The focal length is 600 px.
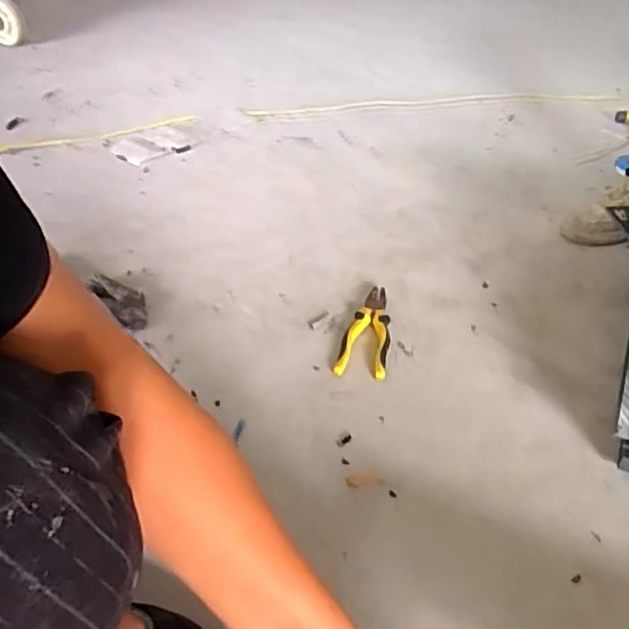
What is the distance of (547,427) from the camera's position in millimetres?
719

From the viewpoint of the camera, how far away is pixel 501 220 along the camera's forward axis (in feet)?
3.70

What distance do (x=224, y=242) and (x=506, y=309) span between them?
499 mm

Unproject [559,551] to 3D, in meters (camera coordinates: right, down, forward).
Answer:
(0.254, 0.246, 0.598)

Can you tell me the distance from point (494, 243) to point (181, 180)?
0.64m

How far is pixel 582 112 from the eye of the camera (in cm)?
151.0

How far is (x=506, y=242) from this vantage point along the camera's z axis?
3.489ft

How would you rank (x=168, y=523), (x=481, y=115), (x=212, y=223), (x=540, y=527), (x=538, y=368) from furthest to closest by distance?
(x=481, y=115) > (x=212, y=223) > (x=538, y=368) > (x=540, y=527) > (x=168, y=523)

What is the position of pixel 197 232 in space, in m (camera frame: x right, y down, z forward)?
(-0.206, -0.146, 1.106)

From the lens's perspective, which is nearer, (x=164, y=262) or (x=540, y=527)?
(x=540, y=527)

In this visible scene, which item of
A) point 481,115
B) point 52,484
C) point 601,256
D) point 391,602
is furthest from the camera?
point 481,115

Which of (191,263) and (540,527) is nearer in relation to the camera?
(540,527)

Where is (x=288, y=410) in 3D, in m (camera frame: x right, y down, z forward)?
(-0.033, 0.124, 0.777)

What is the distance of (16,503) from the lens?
170 mm

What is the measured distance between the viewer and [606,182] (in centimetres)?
122.5

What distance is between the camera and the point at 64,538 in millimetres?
182

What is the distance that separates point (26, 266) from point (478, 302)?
76.3 centimetres

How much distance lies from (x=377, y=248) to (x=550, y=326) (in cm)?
34.2

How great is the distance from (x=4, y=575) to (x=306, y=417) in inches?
23.87

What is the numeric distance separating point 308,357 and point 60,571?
665mm

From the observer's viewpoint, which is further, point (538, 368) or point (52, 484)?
point (538, 368)

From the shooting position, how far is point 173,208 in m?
1.17

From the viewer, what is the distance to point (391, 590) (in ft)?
1.88
